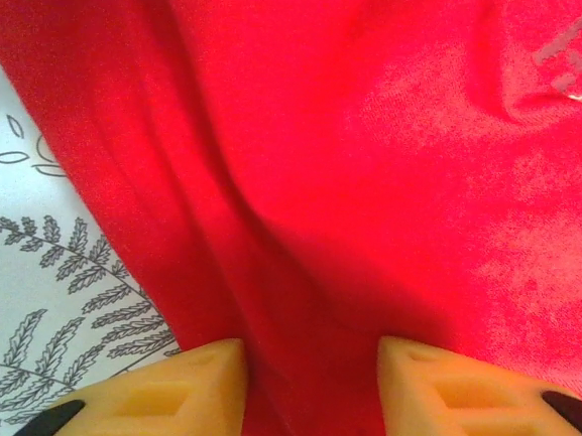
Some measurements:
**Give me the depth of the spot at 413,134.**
About 8.6 cm.

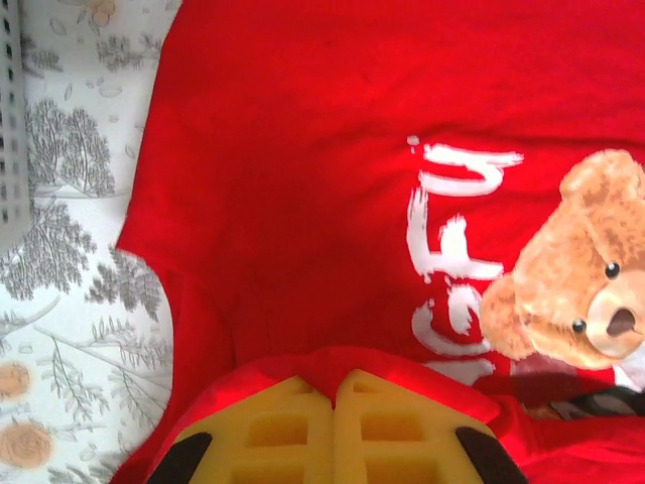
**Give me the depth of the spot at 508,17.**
About 20.6 cm.

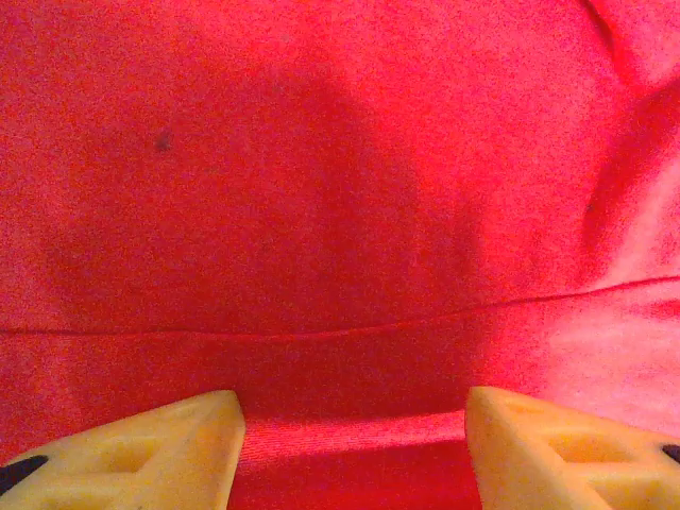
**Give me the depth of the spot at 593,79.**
About 8.8 cm.

